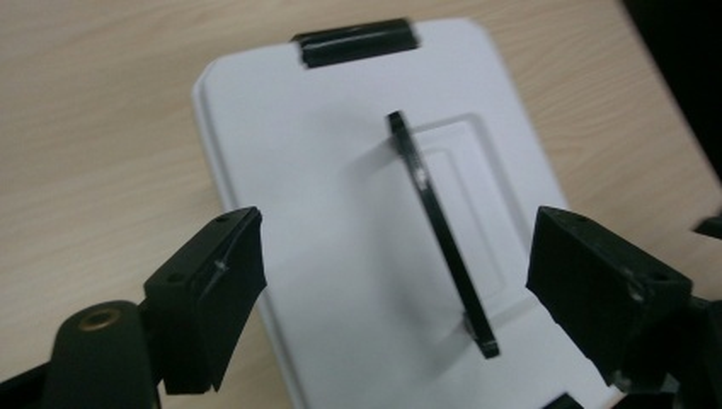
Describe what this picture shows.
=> A black two-fingered gripper is above a white container lid with a black handle, set on a light wood-grain surface.
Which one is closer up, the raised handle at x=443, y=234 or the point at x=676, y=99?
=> Out of the raised handle at x=443, y=234 and the point at x=676, y=99, closest to the camera is the raised handle at x=443, y=234.
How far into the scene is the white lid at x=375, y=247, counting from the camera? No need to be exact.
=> In this image, the depth of the white lid at x=375, y=247 is roughly 17 cm.
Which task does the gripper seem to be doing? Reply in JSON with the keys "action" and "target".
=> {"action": "reach to grasp", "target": "black handle on white lid"}
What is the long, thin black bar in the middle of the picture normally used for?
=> Lifting or carrying by hand
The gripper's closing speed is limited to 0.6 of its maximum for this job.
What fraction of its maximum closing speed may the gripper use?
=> The gripper may use up to 0.6 of its maximum closing speed.
